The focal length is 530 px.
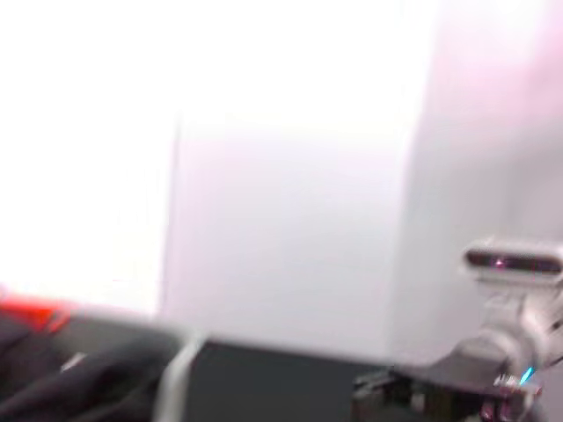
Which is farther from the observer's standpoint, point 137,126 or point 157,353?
point 137,126

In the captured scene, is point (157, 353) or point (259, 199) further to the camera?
point (259, 199)

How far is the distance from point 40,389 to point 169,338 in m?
0.097

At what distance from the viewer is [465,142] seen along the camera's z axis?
0.854 m

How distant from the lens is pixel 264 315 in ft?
2.921

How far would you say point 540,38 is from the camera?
2.761ft

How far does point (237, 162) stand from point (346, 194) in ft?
0.600

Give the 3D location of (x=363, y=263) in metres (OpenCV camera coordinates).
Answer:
(0.143, 0.081, 0.872)

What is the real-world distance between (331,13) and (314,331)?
50.5 cm

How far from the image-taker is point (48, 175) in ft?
2.060

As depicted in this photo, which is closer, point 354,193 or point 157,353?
point 157,353

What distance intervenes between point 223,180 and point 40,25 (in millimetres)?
359

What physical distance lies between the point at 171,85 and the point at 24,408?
0.617 m

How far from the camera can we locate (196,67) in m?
0.835

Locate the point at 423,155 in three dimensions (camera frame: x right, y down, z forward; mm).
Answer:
(235, -93, 854)

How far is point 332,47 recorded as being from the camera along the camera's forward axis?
831mm

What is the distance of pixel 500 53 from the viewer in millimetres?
839

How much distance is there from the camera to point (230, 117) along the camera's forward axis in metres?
0.848

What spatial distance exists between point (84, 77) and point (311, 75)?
344 millimetres

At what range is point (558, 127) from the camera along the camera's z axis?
865 millimetres

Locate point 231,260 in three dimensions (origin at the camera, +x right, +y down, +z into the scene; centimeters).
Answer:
(-7.2, 7.8, 88.0)
